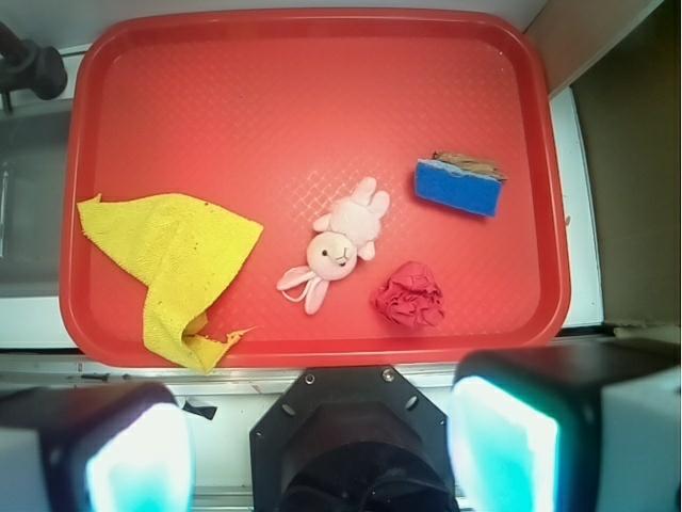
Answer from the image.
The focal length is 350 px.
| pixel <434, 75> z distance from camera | 0.305 meters |
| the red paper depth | 0.255 meters |
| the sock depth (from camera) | no sock in view |
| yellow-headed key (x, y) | not in the image |
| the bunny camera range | 0.251 meters |
